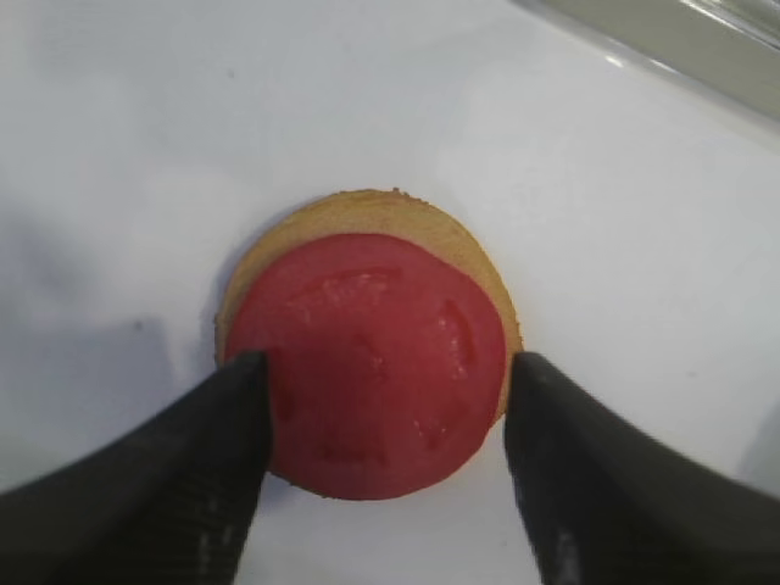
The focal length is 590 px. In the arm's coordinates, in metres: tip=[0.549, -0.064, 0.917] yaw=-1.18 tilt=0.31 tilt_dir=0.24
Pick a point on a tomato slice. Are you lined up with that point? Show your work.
Tomato slice: pixel (383, 340)
Where the gripper would land: (381, 346)
Offset right in the picture: about 0.001 m
Offset up in the picture: about 0.002 m
Picture right, in the arm's axes = (cos(yaw), sin(yaw)) = (cos(-1.18), sin(-1.18)) = (0.381, -0.925)
Picture up, in the arm's axes = (-sin(yaw), cos(yaw)) = (0.925, 0.381)
Move = offset right * picture right + offset up * picture up = 0.001 * (0.381, -0.925) + 0.002 * (0.925, 0.381) = (0.002, 0.000) m
Target = tip + move = (0.549, -0.064) + (0.002, 0.000) = (0.551, -0.064) m
Length of the move = sqrt(0.002^2 + 0.000^2) = 0.002 m
Lined up (within 0.02 m)? 0.002 < 0.02, so yes
